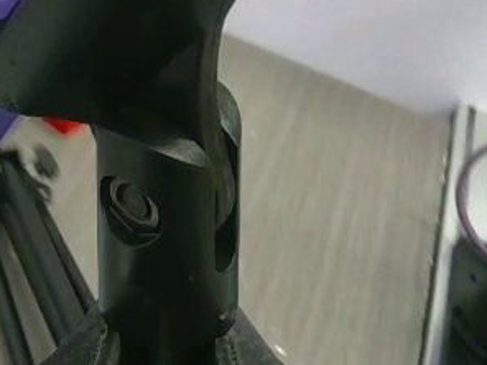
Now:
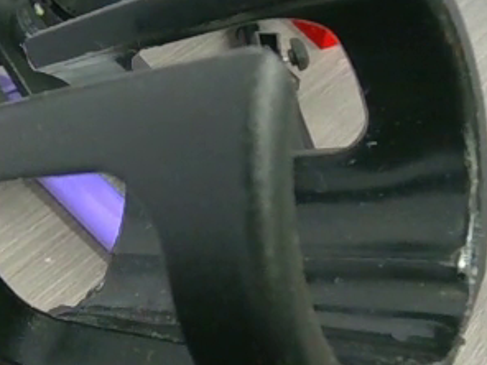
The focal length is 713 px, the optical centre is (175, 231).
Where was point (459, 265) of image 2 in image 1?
moved
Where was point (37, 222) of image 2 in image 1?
out of view
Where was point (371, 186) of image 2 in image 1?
moved
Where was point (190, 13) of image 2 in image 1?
moved
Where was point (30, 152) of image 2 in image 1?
moved
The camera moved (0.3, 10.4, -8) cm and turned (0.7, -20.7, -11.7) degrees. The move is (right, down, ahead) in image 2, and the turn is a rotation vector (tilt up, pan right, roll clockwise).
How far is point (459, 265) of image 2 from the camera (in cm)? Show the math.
Match in image 1: it moved, so can't triangulate
Estimated depth ≈ 8.4 cm
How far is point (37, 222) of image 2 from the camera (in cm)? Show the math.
Match in image 1: out of view, so can't triangulate
Estimated depth ≈ 49.5 cm
